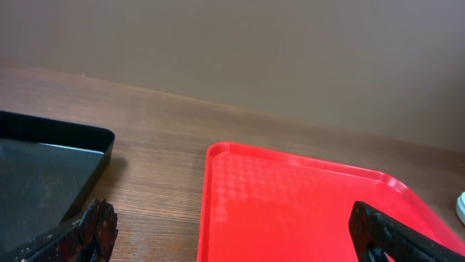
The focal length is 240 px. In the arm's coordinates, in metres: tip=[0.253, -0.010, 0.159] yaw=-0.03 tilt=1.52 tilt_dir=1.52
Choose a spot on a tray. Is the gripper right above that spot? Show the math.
Tray: at (281, 196)
Spot straight below the gripper: below the image
Error right in the image ≈ 0.124 m
Error up in the image ≈ 0.207 m
Image right, in the arm's axes = (cos(yaw), sin(yaw)) = (cos(-0.03), sin(-0.03)) = (1.000, -0.030)
Image up, in the arm's axes = (-sin(yaw), cos(yaw)) = (0.030, 1.000)
Move = error right * image right + error up * image up = 0.124 * (1.000, -0.030) + 0.207 * (0.030, 1.000) = (0.130, 0.203) m
Target = tip + move = (0.253, -0.010) + (0.130, 0.203) = (0.383, 0.193) m
Length of the move = sqrt(0.130^2 + 0.203^2) = 0.241 m
Lined up (within 0.02 m)? 0.241 >= 0.02, so no
